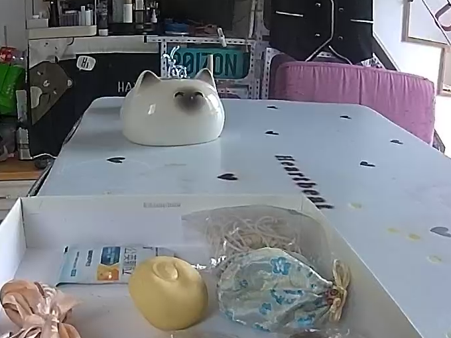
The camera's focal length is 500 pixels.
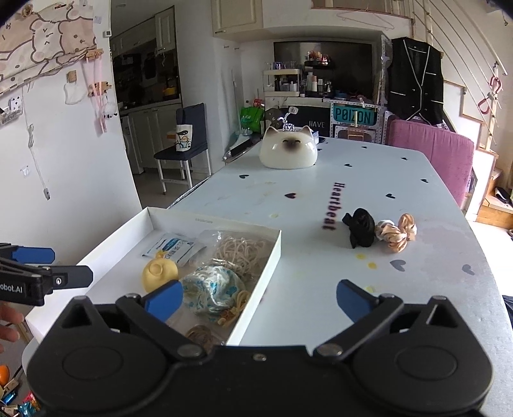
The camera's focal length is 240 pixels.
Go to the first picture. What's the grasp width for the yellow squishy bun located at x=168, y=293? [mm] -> 51 millimeters
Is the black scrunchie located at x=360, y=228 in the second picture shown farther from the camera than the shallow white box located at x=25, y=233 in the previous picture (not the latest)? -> No
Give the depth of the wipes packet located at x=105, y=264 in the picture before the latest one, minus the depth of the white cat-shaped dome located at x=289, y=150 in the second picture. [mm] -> -243 millimeters
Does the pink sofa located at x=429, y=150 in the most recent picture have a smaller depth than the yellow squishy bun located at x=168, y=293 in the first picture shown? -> No
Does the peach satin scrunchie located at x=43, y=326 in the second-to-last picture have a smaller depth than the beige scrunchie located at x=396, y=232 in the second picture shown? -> Yes
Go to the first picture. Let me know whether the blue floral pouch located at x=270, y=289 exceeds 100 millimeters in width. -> No
